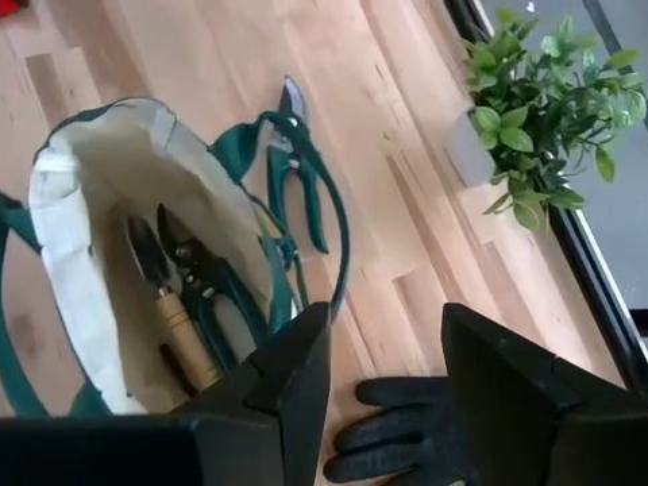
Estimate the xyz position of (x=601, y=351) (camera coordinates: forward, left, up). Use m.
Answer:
(0.418, -0.279, -0.109)

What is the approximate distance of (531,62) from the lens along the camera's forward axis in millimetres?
310

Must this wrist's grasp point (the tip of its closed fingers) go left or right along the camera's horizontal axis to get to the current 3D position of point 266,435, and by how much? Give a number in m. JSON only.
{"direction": "left", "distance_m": 0.024}

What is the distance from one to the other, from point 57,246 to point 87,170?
52mm

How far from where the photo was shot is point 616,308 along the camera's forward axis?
0.415m

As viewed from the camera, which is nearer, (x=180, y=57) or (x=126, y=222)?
(x=126, y=222)

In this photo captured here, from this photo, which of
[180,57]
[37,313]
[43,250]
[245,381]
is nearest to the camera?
[245,381]

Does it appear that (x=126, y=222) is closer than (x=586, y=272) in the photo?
Yes

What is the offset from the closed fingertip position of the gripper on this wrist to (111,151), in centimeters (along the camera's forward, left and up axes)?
(17.4, 15.1, 7.6)

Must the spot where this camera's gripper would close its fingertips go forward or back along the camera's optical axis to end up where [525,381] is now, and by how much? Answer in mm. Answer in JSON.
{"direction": "back", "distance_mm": 44}

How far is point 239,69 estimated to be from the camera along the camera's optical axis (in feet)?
1.364

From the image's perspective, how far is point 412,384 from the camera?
1.220 feet

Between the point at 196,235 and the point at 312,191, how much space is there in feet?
0.347

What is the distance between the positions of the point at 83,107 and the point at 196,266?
175mm

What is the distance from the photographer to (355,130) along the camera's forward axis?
1.388 feet

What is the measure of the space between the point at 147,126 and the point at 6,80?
0.701 feet

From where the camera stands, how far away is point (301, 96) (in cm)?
41.6

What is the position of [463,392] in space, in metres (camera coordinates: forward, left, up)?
(0.089, -0.029, -0.031)

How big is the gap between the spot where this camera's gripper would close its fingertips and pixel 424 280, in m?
0.307

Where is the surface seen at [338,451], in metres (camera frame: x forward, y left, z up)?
(0.359, -0.012, -0.172)

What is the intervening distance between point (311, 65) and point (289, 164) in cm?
11.2

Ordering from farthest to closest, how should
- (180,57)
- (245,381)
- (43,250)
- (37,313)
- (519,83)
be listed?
(180,57), (37,313), (519,83), (43,250), (245,381)

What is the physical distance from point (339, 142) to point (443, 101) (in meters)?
0.123

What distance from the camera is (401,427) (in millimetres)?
362

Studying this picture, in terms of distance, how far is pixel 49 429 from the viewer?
0.118 feet

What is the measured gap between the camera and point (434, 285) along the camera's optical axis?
0.405 metres

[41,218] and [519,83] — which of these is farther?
[519,83]
